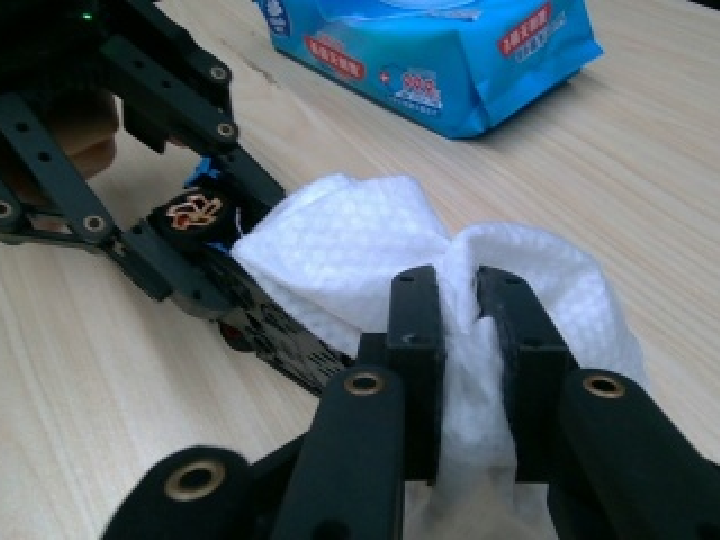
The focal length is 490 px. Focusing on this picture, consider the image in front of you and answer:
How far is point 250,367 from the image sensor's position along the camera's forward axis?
192mm

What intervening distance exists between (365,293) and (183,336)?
12.3 centimetres

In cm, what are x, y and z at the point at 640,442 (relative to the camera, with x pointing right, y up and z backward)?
(3.3, -2.0, -5.4)

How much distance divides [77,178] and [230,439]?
0.317 feet

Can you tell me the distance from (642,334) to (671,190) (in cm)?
9.7

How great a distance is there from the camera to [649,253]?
0.21 meters

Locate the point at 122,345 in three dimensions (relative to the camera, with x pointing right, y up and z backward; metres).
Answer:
(-0.094, -0.030, -0.205)

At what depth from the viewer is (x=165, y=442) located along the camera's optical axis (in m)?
0.18

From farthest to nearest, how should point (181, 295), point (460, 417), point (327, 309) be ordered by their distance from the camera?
point (181, 295) > point (327, 309) > point (460, 417)

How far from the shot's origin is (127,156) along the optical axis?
11.52 inches

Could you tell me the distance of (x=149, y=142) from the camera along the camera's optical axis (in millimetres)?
215

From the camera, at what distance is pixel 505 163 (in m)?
0.26

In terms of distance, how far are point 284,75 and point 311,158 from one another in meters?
0.10

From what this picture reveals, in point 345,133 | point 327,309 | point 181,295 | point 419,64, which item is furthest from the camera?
point 345,133

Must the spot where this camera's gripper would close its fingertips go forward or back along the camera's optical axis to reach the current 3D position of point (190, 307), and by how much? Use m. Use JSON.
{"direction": "forward", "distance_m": 0.053}

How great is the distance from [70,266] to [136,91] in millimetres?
104

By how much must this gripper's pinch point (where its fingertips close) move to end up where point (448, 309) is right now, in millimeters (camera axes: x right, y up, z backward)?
(-3, -1, 19)

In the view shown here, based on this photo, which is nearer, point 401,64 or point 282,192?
point 282,192

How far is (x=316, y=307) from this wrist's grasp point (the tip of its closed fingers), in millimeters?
31

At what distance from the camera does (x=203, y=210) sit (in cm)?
16.6

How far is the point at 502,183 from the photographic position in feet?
0.82

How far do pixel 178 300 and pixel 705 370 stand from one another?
0.620ft

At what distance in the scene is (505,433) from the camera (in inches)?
2.92

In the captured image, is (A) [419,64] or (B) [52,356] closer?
(B) [52,356]

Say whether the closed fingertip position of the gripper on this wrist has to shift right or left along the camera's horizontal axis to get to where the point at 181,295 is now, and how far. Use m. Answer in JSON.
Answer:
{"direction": "left", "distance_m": 0.076}

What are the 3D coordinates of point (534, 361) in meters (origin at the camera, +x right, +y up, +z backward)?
(0.025, -0.013, -0.069)

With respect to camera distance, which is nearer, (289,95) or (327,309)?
(327,309)
